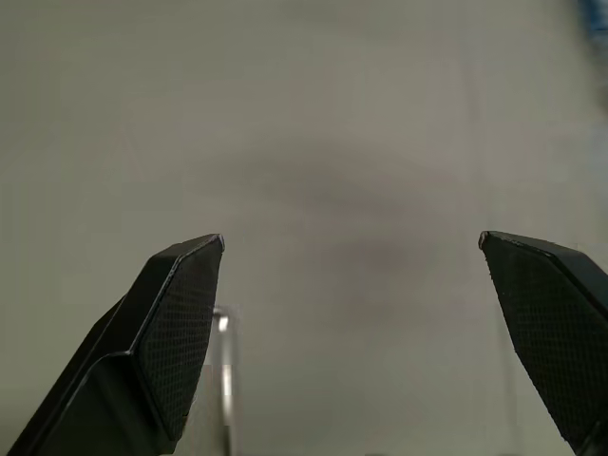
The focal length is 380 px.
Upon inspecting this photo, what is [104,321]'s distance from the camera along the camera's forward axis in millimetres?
66

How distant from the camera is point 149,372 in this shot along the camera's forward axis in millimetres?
61

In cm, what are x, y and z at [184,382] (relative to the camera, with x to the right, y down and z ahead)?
(-2.2, 3.1, 7.4)

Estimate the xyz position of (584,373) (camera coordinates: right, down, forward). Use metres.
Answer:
(0.049, 0.025, 0.064)

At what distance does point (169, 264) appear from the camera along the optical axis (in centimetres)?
7.3

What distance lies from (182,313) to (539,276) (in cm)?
7.2

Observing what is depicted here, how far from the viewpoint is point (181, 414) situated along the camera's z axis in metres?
0.073

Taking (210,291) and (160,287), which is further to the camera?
(210,291)

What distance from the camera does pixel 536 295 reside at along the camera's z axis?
0.256 feet

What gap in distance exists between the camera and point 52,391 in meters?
0.054

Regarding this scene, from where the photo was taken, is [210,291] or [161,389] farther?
[210,291]

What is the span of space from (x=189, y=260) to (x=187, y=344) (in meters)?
0.017

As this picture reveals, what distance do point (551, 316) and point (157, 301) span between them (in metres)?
0.074

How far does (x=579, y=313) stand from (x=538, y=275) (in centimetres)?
1.3

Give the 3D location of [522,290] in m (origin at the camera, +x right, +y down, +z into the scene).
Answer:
(0.050, 0.014, 0.084)

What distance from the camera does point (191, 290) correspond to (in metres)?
0.079

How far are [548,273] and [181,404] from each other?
7.5 cm

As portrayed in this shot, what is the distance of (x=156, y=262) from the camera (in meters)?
0.075

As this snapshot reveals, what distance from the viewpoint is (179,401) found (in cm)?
7.2
